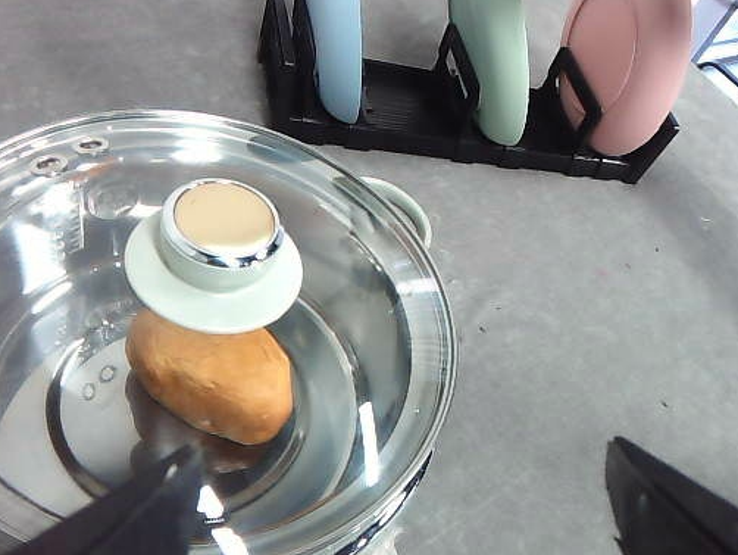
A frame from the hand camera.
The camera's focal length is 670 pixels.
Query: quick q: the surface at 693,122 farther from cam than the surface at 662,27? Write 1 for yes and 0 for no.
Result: 1
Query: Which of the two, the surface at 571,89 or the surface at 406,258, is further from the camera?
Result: The surface at 571,89
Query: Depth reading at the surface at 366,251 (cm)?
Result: 38.2 centimetres
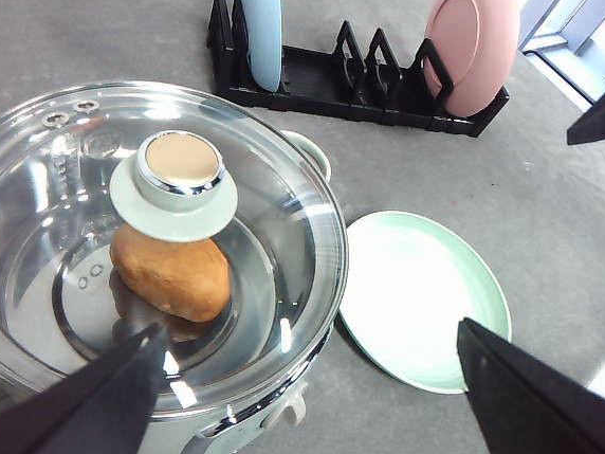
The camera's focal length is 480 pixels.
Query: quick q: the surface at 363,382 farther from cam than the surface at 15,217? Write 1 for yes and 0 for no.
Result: 1
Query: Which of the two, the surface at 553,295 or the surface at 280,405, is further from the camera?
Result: The surface at 553,295
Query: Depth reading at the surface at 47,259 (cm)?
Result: 36.0 centimetres
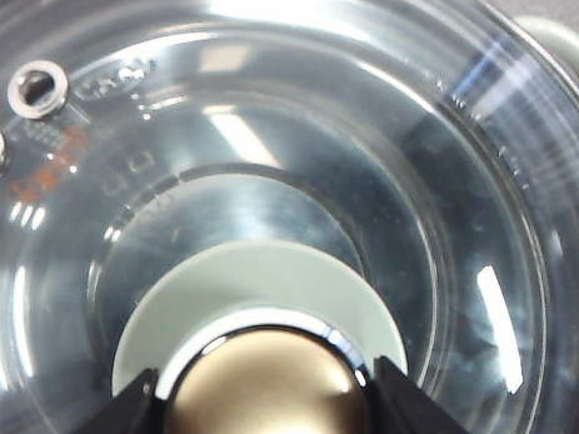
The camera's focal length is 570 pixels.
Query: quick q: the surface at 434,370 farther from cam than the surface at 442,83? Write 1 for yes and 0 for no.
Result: 1
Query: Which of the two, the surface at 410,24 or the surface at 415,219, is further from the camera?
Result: The surface at 415,219
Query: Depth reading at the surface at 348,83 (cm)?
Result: 20.4 centimetres
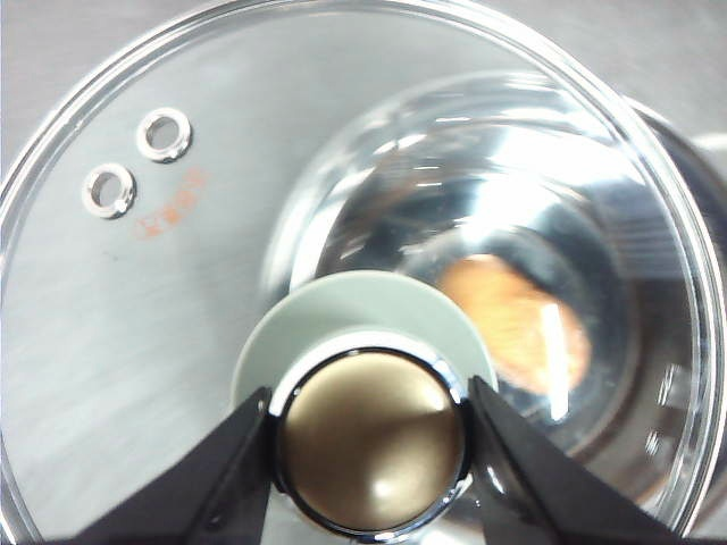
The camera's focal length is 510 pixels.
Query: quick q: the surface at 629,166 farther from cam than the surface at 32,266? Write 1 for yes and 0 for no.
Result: 0
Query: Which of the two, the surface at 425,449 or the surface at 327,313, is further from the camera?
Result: The surface at 327,313
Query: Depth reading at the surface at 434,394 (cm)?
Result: 9.0 centimetres
